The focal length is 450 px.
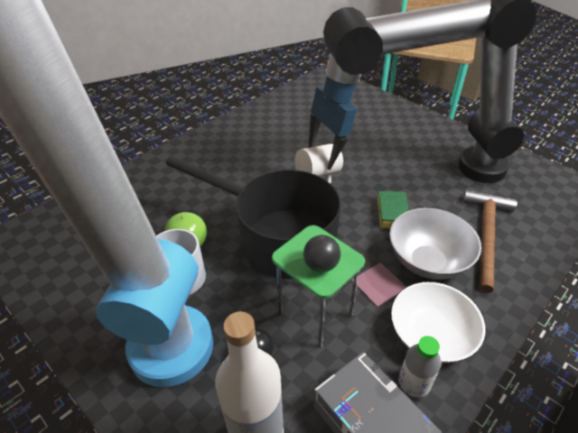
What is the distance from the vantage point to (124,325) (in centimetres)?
62.3

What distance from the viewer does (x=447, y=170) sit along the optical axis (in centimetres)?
110.9

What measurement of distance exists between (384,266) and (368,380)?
279 millimetres

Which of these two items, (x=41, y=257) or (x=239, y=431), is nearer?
(x=239, y=431)

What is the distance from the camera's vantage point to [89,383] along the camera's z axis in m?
0.728

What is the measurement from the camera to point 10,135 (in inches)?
98.61

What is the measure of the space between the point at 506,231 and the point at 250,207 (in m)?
0.553

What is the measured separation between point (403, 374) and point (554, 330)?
1201mm

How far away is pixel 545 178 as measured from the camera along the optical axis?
108.1 centimetres

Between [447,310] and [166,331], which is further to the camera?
[447,310]

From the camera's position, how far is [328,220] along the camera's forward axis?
957 millimetres

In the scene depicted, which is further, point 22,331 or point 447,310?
point 22,331

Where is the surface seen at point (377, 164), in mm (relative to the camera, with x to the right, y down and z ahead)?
(226, -132, 1128)

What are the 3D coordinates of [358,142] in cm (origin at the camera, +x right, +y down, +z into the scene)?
(18.9, -19.8, 119.8)

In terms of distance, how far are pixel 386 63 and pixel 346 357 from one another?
188.3 centimetres

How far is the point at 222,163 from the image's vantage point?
113.8 cm

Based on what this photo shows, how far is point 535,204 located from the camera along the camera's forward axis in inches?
39.91
